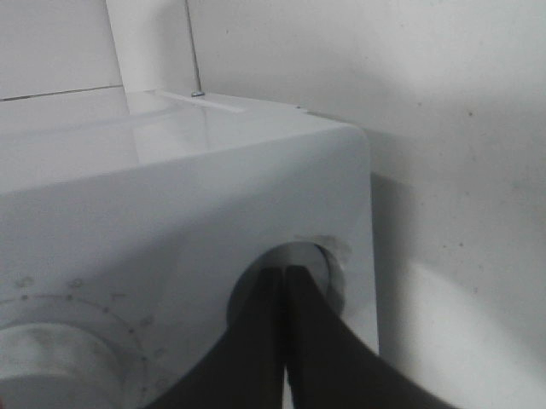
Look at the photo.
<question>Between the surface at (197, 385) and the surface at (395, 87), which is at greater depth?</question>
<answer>The surface at (395, 87).</answer>
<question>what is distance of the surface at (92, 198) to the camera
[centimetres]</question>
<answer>9.0 cm.</answer>
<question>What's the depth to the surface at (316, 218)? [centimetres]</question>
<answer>11.2 cm.</answer>
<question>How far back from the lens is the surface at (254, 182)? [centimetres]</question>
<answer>10.4 cm.</answer>
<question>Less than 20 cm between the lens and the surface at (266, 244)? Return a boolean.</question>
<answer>True</answer>
